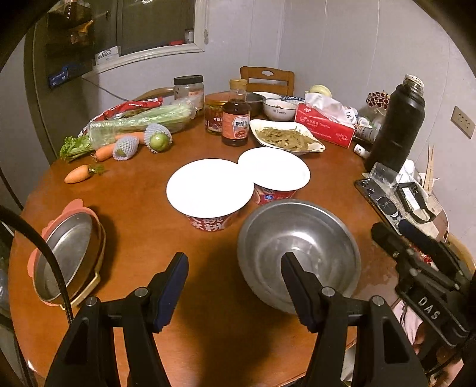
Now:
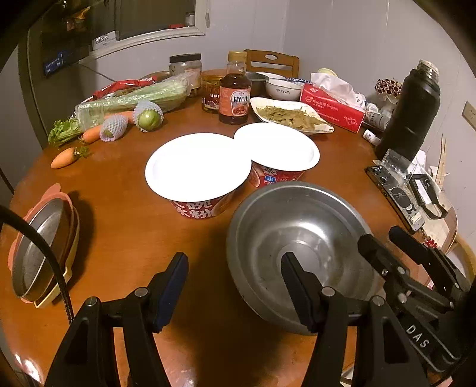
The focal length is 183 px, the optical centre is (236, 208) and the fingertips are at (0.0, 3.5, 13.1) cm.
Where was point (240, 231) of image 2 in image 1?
[247, 240]
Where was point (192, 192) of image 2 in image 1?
[208, 210]
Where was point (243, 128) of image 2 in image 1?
[245, 153]
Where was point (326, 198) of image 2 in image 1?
[316, 212]
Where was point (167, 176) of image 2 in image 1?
[185, 197]
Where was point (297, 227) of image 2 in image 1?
[292, 236]
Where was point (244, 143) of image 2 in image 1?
[247, 168]
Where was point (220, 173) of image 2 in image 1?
[228, 194]
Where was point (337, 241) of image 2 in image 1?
[326, 247]
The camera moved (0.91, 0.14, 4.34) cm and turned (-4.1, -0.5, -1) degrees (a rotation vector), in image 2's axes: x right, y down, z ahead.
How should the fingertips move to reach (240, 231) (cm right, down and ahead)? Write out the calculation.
Same point in image 1: (247, 240)
Lens distortion: small
Corrected for the turn = (247, 240) rotated by (4.1, 0.5, 1) degrees = (248, 227)
Disparity in x = 248 - 240 = 8 px, too small to triangulate
Depth ~ 14.6 cm
Right of the camera = (x - centre x) * depth / focal length = (240 - 236) * 14.6 / 183 = 0.3 cm
Down from the camera = (y - centre y) * depth / focal length = (231 - 208) * 14.6 / 183 = 1.8 cm
From the fingertips = (right, down, depth) - fingertips = (0.3, 1.8, 14.6) - (0.0, 3.5, 13.1) = (0.3, -1.7, 1.5) cm
Would the fingertips close on that exact spot? no
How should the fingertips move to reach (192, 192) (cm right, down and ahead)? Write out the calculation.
Same point in image 1: (208, 210)
Lens distortion: small
Corrected for the turn = (208, 210) rotated by (4.1, 0.5, 1) degrees = (210, 196)
Disparity in x = 210 - 192 = 18 px
Pixels from centre = 210 - 236 = -26 px
Depth = (focal length * move right - pixels from centre * move ahead) / disparity = (183 * 0.91 - (-26) * 4.34) / 18 = (166.53 - (-112.84)) / 18 = 279.37 / 18 = 15.5 cm
Right of the camera = (x - centre x) * depth / focal length = (192 - 236) * 15.5 / 183 = -3.7 cm
Down from the camera = (y - centre y) * depth / focal length = (192 - 208) * 15.5 / 183 = -1.4 cm
From the fingertips = (right, down, depth) - fingertips = (-3.7, -1.4, 15.5) - (0.0, 3.5, 13.1) = (-3.7, -4.9, 2.4) cm
Would the fingertips close on that exact spot? no
